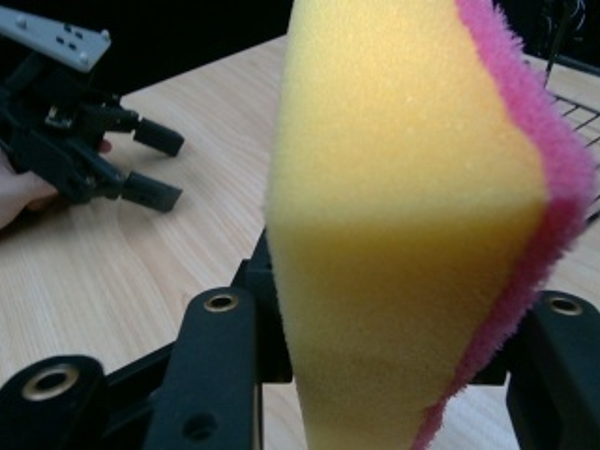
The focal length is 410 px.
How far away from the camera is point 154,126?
14.73 inches

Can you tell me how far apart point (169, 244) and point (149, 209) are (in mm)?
51

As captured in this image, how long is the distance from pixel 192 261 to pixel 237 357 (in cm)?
24.4

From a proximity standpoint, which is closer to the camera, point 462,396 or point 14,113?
point 462,396

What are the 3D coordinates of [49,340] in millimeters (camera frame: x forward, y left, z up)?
(268, 157, -73)

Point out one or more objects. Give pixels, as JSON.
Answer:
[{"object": "sponge", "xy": [407, 225]}]

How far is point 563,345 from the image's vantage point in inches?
2.38

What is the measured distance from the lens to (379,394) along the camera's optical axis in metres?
0.063

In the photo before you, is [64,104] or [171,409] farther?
[64,104]

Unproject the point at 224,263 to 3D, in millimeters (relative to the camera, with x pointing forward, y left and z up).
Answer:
(292, 53, -27)

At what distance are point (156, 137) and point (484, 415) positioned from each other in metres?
0.335

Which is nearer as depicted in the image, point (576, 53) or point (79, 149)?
point (79, 149)

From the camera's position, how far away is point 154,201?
0.320 metres

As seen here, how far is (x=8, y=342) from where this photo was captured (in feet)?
0.894

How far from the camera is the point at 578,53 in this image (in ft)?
4.993

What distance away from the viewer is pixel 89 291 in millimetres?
293

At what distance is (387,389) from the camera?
0.061 meters

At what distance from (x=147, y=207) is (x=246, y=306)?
0.273 metres
